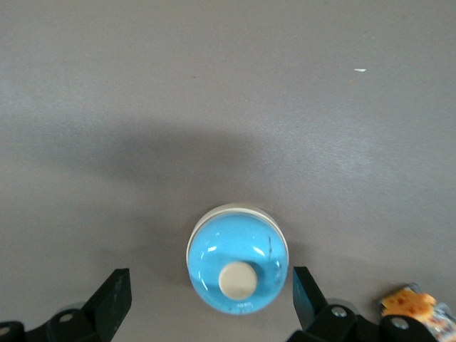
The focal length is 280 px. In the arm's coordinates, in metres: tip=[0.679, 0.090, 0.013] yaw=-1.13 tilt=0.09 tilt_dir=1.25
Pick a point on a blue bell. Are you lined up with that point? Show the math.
Blue bell: pixel (236, 258)
Where the gripper would land: (211, 272)
Offset right in the picture ~ 0.016 m
Offset up in the picture ~ 0.015 m
Picture right, in the arm's axes = (cos(yaw), sin(yaw)) = (cos(-1.13), sin(-1.13)) = (0.427, -0.904)
Picture up, in the arm's axes = (-sin(yaw), cos(yaw)) = (0.904, 0.427)
Move = offset right * picture right + offset up * picture up = 0.016 * (0.427, -0.904) + 0.015 * (0.904, 0.427) = (0.020, -0.008) m
Target = tip + move = (0.679, 0.090) + (0.020, -0.008) = (0.699, 0.082) m
Distance to move = sqrt(0.020**2 + (-0.008)**2) = 0.022 m
Lined up (within 0.02 m)? 0.022 >= 0.02, so no
